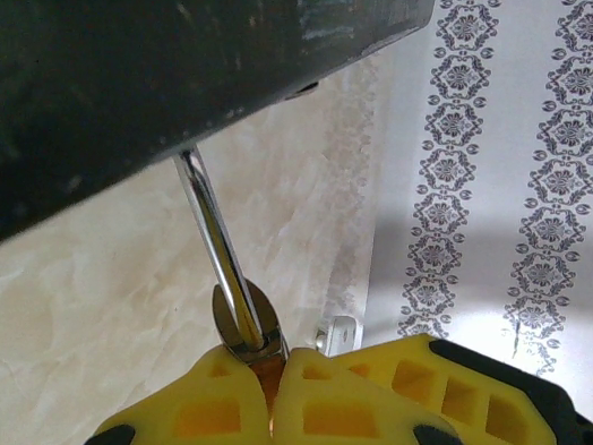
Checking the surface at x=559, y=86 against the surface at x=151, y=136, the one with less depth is the surface at x=151, y=136.
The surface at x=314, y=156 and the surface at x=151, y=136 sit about 11.2 inches from each other.
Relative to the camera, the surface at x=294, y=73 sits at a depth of 2.4 inches.
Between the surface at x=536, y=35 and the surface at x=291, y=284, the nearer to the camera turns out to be the surface at x=291, y=284.
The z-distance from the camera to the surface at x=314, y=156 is 12.7 inches.
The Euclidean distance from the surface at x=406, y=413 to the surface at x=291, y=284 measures 10.0 inches.
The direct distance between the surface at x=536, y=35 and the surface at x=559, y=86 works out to 2.6 inches.
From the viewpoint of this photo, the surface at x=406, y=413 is 2.7 inches away.
